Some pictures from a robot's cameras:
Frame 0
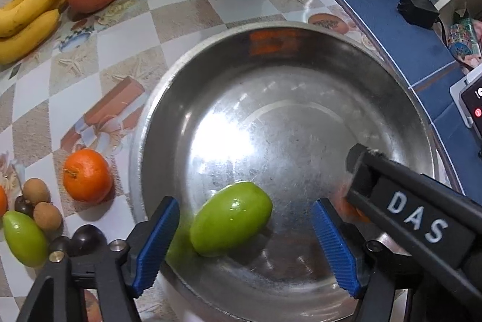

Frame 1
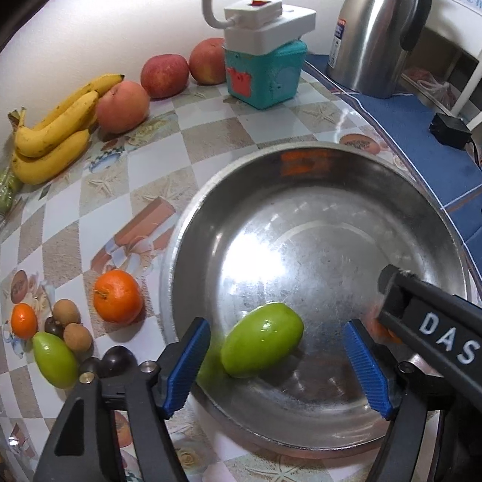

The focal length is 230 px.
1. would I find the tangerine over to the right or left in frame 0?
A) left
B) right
A) left
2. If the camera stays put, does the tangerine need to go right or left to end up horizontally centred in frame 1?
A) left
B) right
B) right
